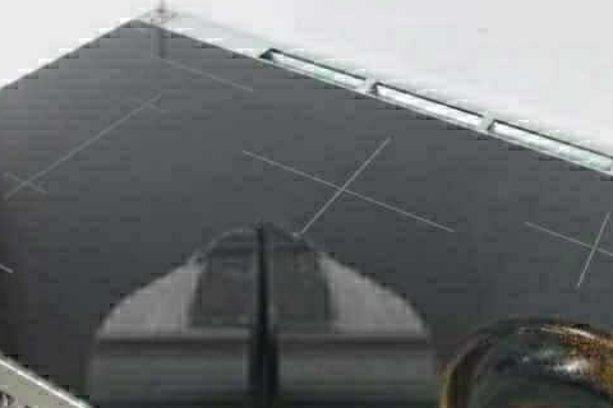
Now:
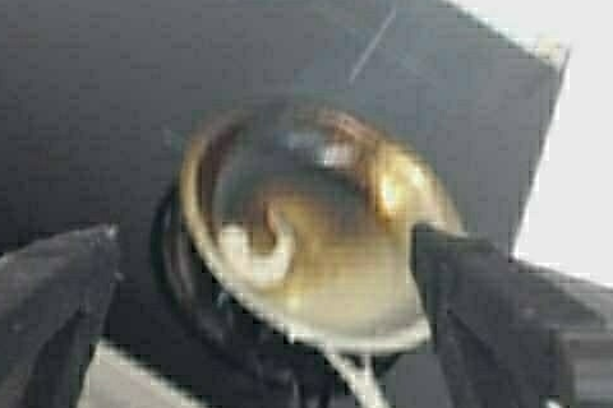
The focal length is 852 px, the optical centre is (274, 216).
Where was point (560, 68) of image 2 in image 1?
out of view
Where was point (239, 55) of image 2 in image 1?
[468, 284]
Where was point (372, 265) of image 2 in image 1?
out of view
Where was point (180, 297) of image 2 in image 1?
out of view
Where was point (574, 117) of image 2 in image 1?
out of view
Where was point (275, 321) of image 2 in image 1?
out of view
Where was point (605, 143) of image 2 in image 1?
out of view
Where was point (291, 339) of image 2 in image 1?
out of view
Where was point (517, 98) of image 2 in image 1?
out of view
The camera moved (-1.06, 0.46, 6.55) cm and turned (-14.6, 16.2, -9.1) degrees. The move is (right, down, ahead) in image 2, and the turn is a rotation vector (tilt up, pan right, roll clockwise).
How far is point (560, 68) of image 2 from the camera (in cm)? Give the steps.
Match in image 1: out of view, so can't triangulate
Depth by eye ≈ 74.8 cm
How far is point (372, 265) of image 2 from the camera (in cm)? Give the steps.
Match in image 1: out of view, so can't triangulate
Depth by eye ≈ 54.1 cm
